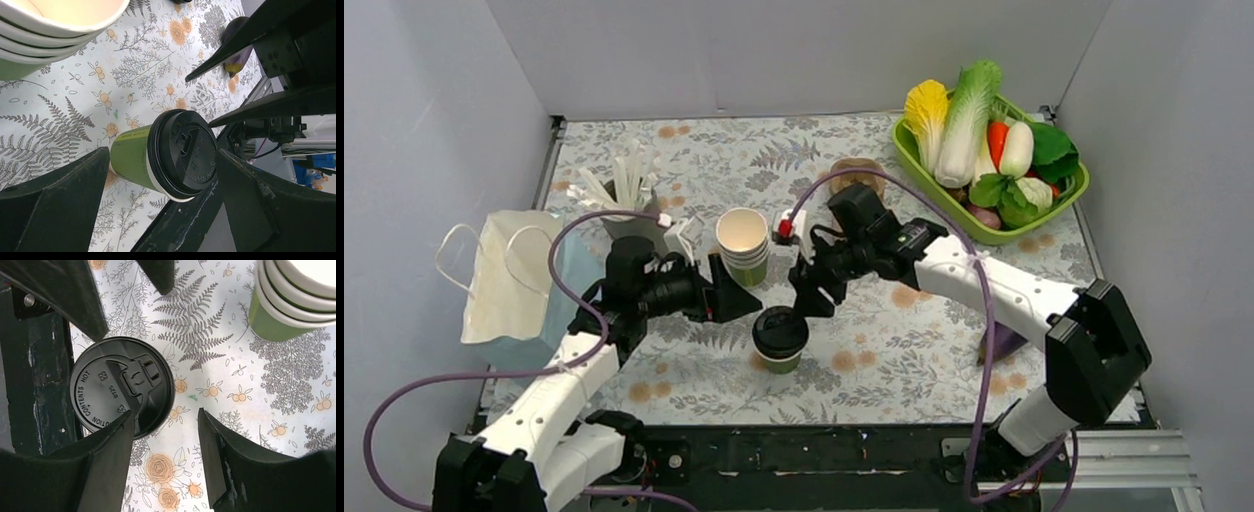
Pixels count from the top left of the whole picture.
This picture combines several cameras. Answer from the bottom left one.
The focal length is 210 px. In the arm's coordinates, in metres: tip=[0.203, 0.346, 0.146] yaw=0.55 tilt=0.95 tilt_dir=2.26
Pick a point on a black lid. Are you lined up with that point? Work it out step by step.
Black lid: at (120, 386)
Spot straight below the gripper: (170, 413)
Error right in the picture: about -0.039 m
Error up in the picture: about 0.022 m
Picture right, in the arm's axes = (cos(yaw), sin(yaw)) = (cos(0.55), sin(0.55)) = (0.853, 0.523)
Picture up, in the arm's axes = (-sin(yaw), cos(yaw)) = (-0.523, 0.853)
Move = error right * picture right + error up * picture up = -0.039 * (0.853, 0.523) + 0.022 * (-0.523, 0.853) = (-0.045, -0.002) m
New position = tip + move = (0.203, 0.346) + (-0.045, -0.002) = (0.158, 0.344) m
Length of the move = sqrt((-0.045)^2 + (-0.002)^2) = 0.045 m
Lined up (within 0.02 m)? 0.045 >= 0.02, so no
